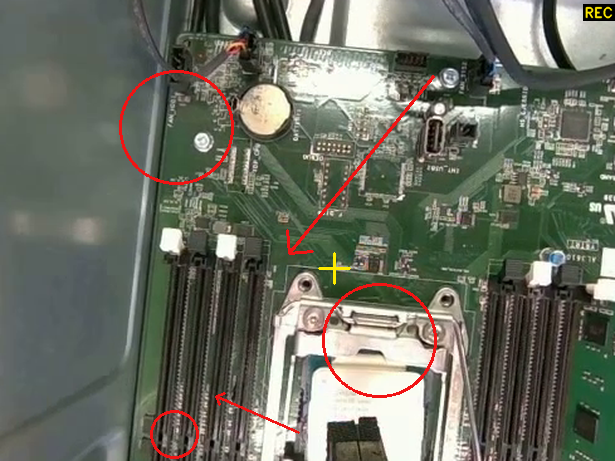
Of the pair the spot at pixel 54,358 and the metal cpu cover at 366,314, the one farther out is the metal cpu cover at 366,314.
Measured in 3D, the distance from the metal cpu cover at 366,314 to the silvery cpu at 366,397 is 3 centimetres.
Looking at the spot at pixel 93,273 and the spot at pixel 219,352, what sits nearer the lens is the spot at pixel 93,273.
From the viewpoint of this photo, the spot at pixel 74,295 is 15 centimetres away.
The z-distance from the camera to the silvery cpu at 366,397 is 19 centimetres.
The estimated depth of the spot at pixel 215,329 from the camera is 20 centimetres.
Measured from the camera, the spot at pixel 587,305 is 18 centimetres away.
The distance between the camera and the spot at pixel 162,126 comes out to 20 centimetres.
